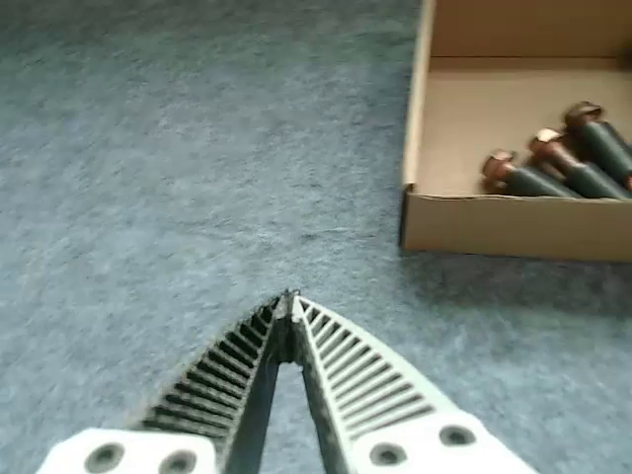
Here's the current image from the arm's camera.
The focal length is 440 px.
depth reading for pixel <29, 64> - 36.6 centimetres.
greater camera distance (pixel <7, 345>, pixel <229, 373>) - Pixel <7, 345>.
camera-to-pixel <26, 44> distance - 38.4 centimetres.
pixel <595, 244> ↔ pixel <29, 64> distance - 42.2 centimetres.
